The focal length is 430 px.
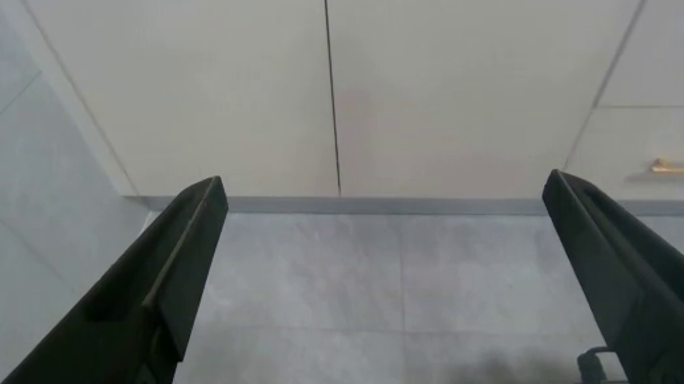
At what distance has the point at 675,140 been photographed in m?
0.74

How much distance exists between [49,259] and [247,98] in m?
0.41

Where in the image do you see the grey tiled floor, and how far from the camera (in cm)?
(370, 294), 85.3 cm

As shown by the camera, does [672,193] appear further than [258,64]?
Yes

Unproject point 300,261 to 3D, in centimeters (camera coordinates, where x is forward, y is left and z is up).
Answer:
(91.6, 8.7, -15.0)

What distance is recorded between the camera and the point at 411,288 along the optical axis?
0.86 m

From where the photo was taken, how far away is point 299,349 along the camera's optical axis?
30.80 inches

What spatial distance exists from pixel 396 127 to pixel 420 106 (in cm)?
5.8

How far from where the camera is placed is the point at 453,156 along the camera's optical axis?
0.79m

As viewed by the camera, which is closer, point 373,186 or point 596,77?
point 596,77

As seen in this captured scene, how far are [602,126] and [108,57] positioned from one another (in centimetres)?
80.6

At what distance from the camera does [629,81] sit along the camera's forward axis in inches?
25.73

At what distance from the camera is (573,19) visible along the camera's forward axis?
0.59 metres

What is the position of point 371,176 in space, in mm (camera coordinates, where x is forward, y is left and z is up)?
(834, -60, 30)

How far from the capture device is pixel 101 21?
0.61 m

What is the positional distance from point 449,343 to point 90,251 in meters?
0.68

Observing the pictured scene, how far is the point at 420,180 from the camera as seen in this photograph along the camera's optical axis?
0.84m

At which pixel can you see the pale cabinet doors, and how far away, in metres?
(338, 70), 0.662 metres
